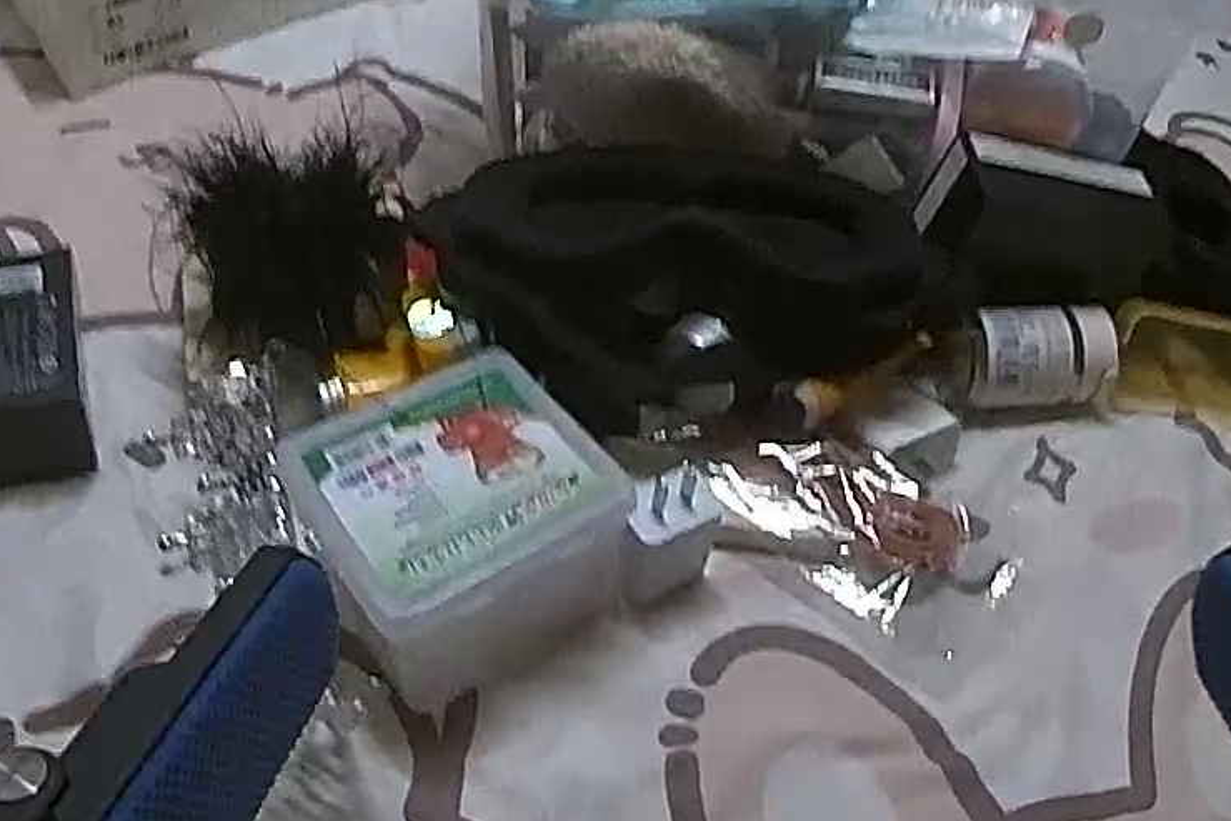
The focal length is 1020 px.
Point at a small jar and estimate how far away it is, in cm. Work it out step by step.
Location: (1033, 353)
Opposite edges: (1039, 305), (1039, 413)
Size in the image = 413 - 305 = 108 px
Actual size: about 5.2 cm
Depth = focal length * actual size / size in the image = 1020 * 5.2 / 108 = 49.1 cm
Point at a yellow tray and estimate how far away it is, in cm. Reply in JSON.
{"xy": [1216, 387], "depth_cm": 50.8}
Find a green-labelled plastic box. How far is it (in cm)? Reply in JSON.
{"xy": [452, 503], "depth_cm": 31.3}
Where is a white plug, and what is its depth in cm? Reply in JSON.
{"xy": [668, 528], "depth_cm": 35.0}
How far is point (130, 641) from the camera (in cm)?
29.8
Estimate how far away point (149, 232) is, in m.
0.468
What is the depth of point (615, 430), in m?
0.412
